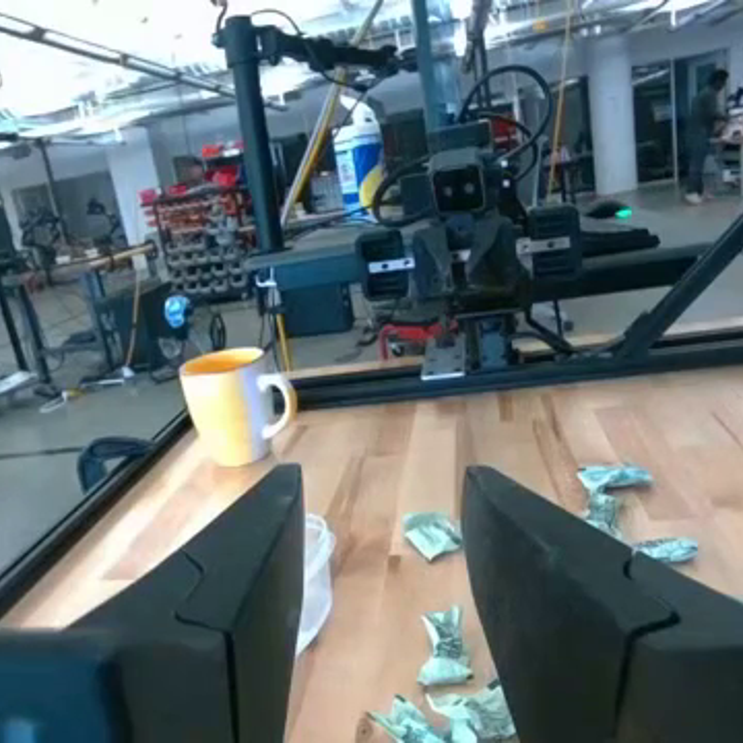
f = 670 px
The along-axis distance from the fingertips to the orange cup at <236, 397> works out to 390 mm.
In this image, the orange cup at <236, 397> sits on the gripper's left.
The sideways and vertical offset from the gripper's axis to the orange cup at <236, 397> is 80 mm left and 137 mm down.
